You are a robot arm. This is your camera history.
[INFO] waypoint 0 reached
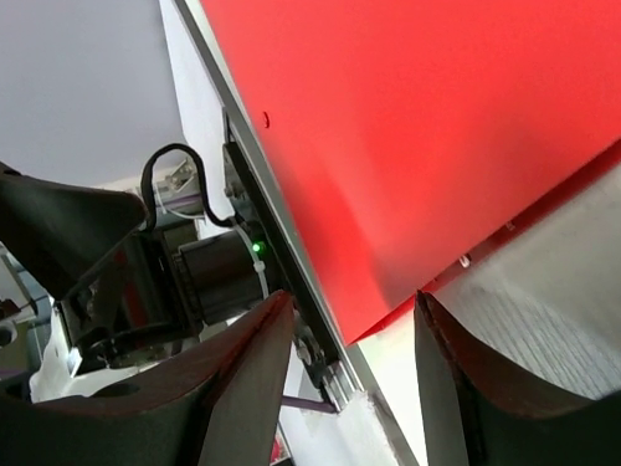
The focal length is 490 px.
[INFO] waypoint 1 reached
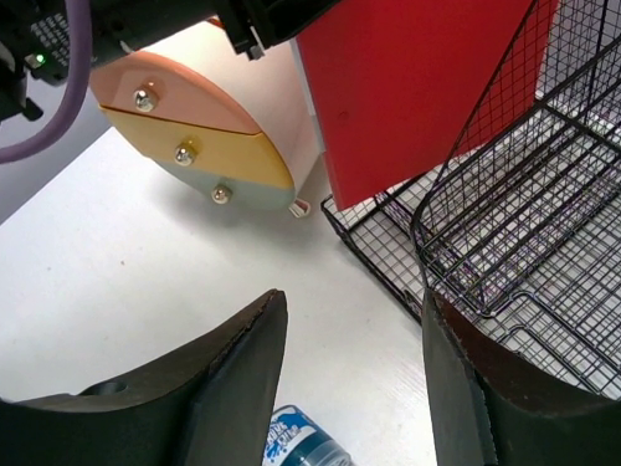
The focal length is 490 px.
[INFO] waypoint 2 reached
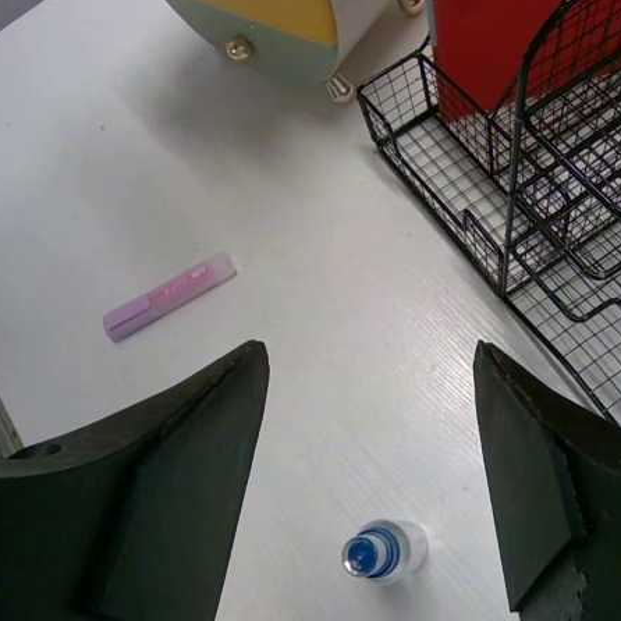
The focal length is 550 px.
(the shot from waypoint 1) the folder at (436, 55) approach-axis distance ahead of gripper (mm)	282
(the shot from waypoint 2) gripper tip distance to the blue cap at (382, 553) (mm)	147
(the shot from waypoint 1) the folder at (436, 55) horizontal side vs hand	right
